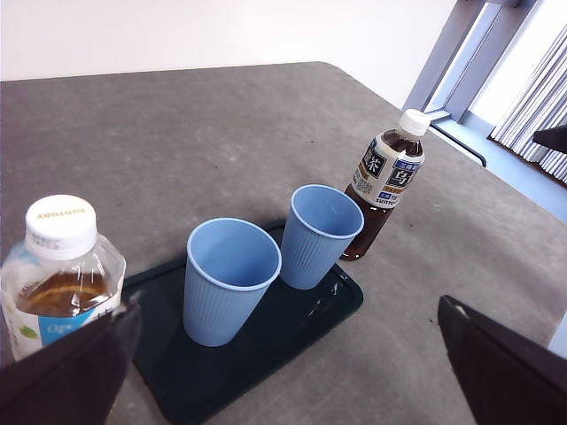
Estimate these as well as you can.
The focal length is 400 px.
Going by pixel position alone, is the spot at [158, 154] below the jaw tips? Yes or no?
No.

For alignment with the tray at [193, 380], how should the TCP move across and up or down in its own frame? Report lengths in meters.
Shift 0.09 m left and 0.19 m down.

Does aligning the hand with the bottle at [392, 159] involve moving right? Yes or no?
yes

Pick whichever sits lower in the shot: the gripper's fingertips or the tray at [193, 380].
The tray at [193, 380] is lower in the shot.

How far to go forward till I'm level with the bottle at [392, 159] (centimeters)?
Roughly 33 cm ahead of the tips.

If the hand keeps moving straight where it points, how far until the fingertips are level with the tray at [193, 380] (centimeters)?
18 cm.

